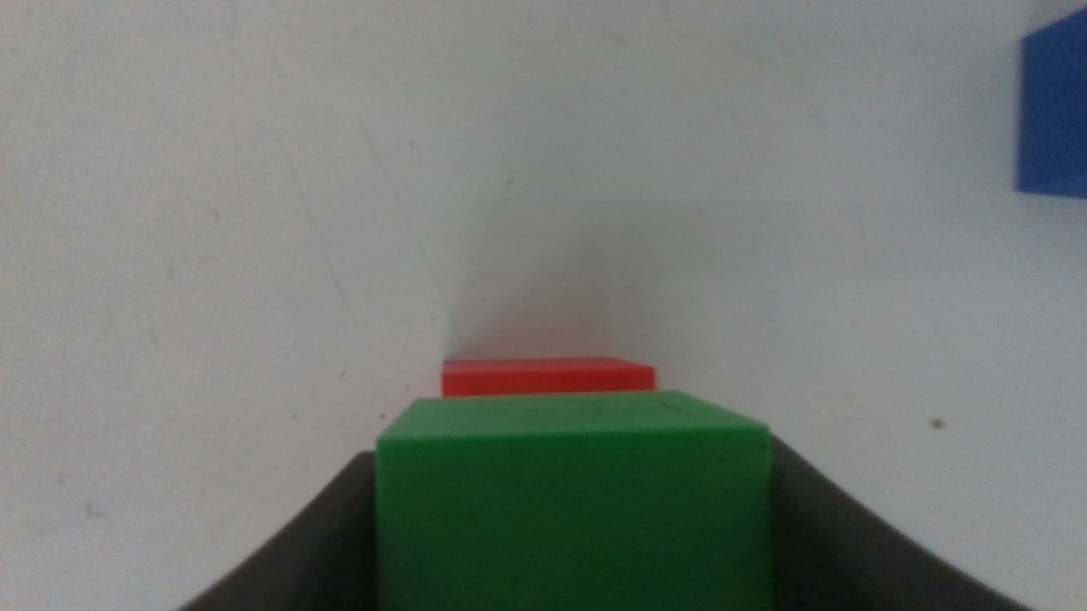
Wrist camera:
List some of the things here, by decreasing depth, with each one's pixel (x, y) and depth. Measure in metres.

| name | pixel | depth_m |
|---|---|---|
| blue block | [1053, 73] | 0.229 |
| red block | [493, 377] | 0.211 |

